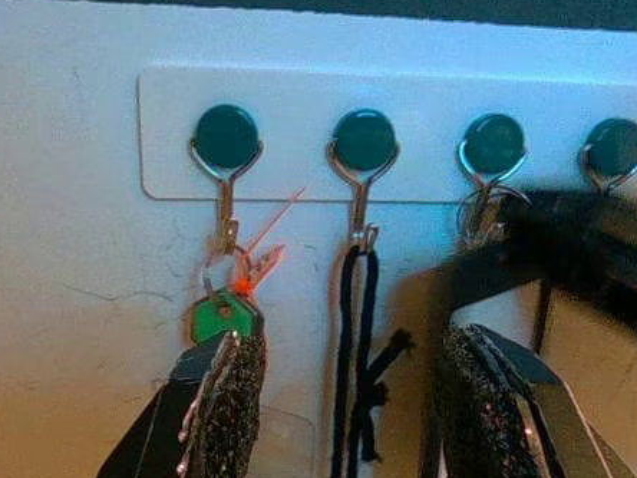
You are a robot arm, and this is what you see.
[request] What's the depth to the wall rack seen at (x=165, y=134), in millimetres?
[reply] 133 mm
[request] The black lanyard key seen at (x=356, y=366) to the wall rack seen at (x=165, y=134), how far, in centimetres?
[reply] 7.5 cm
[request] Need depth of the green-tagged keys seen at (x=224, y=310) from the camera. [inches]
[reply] 5.6 in
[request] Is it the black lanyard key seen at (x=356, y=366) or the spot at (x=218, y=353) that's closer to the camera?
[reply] the spot at (x=218, y=353)
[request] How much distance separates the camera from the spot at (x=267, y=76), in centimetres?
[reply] 13.4 cm
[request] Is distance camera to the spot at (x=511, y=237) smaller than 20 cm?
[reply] yep
